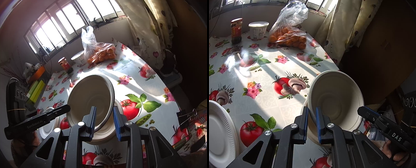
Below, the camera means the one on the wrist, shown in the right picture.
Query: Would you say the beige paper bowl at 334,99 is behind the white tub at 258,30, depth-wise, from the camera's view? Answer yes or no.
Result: no
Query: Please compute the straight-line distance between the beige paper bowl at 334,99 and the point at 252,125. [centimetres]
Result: 20.5 cm
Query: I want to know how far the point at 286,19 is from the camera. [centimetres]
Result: 30.5 cm
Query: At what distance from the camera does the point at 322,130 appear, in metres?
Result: 0.072 m
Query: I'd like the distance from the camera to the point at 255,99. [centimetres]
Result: 18.1 cm
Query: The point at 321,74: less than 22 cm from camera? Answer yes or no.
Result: yes
